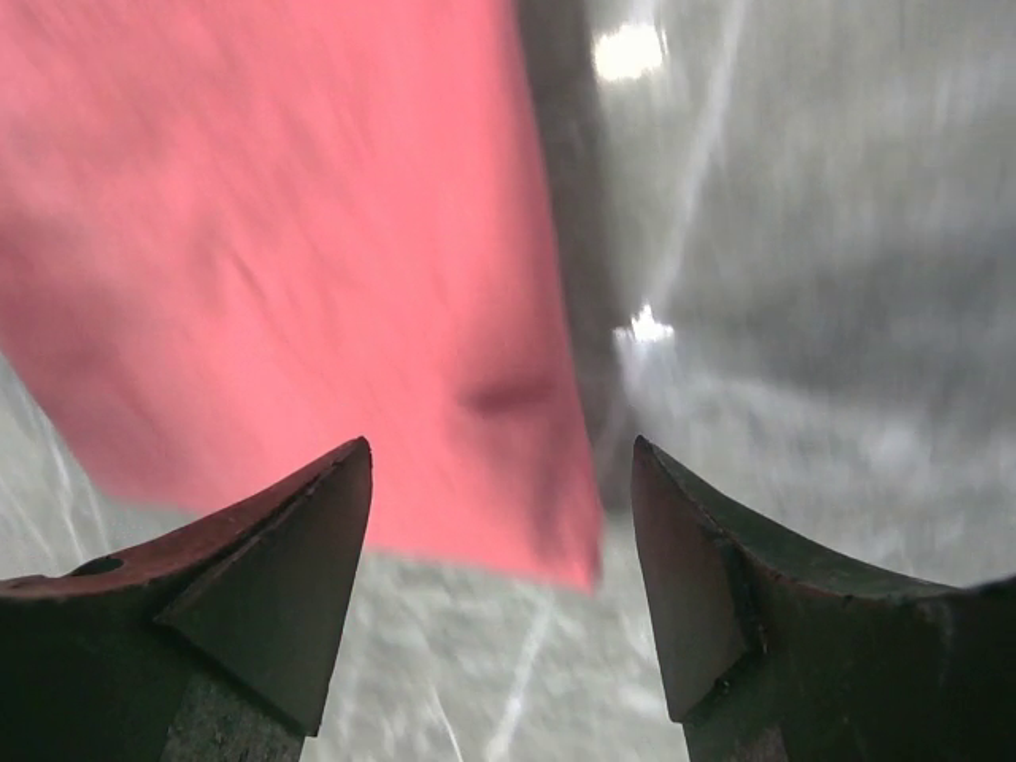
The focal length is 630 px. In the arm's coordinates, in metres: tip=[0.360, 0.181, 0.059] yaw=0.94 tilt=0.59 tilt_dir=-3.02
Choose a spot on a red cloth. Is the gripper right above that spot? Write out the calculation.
Red cloth: pixel (277, 234)
Spot straight below the gripper: (562, 383)
Gap right in the picture ≈ -0.091 m
Gap up in the picture ≈ 0.038 m
Picture right, in the arm's axes = (cos(yaw), sin(yaw)) = (cos(0.94), sin(0.94)) = (0.590, 0.808)
Picture up, in the arm's axes = (-sin(yaw), cos(yaw)) = (-0.808, 0.590)
Move = gap right · picture right + gap up · picture up = -0.091 · (0.590, 0.808) + 0.038 · (-0.808, 0.590) = (-0.084, -0.051) m
New position = tip + move = (0.360, 0.181) + (-0.084, -0.051) = (0.276, 0.130) m
Length of the move = √((-0.084)² + (-0.051)²) = 0.098 m
Lined up (within 0.02 m)? 0.098 ≥ 0.02, so no
